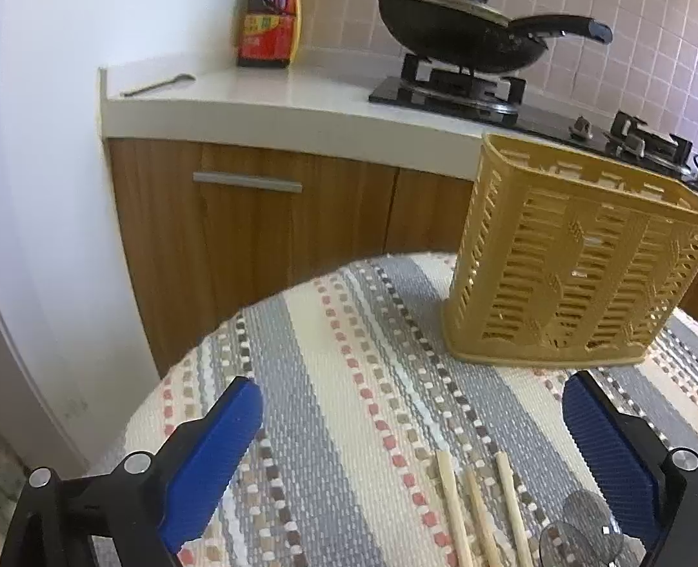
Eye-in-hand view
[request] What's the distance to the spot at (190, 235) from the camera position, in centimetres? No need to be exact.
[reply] Approximately 52 cm
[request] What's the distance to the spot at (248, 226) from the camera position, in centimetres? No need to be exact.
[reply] Approximately 50 cm
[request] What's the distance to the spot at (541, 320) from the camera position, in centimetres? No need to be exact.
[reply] Approximately 24 cm
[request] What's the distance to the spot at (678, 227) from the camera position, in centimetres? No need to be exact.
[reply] Approximately 19 cm
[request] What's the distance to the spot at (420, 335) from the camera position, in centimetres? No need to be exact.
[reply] Approximately 29 cm
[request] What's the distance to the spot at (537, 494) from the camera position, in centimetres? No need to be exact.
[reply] Approximately 19 cm
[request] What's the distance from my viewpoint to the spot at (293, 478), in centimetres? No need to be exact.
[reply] Approximately 19 cm
